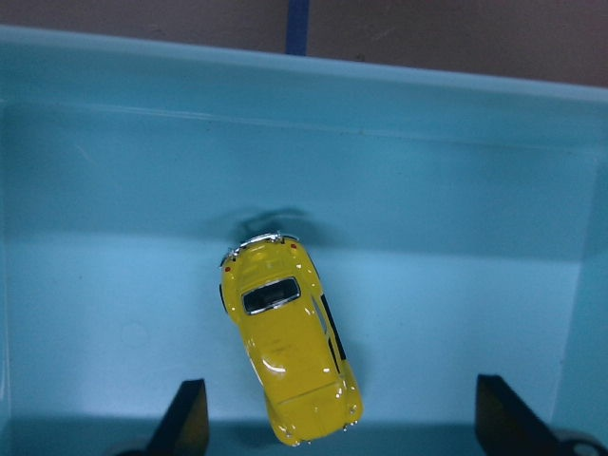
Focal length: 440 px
Q1. What's the left-right, up-down, front-back correction to get the jaws on the yellow beetle car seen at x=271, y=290, in cm? A rough figure will do. Answer in a sentence.
A1. Along the gripper's own axes, the yellow beetle car is offset from the fingertips by 3 centimeters left, 3 centimeters up and 4 centimeters forward.

